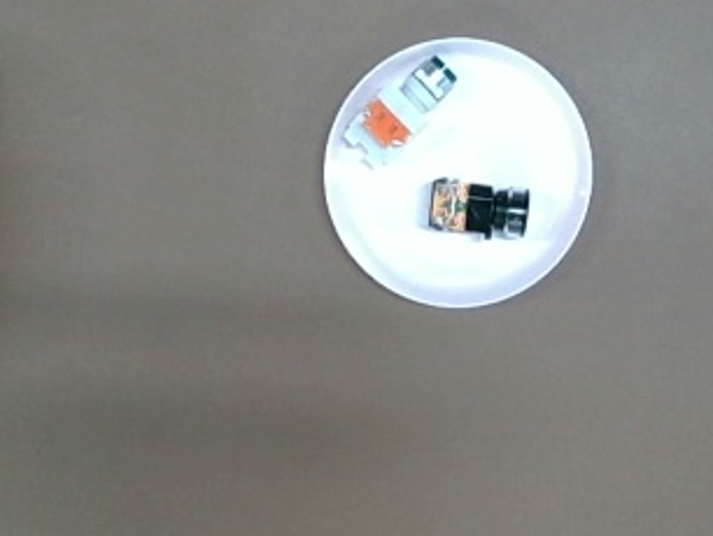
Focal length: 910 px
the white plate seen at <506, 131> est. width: 18.3 centimeters.
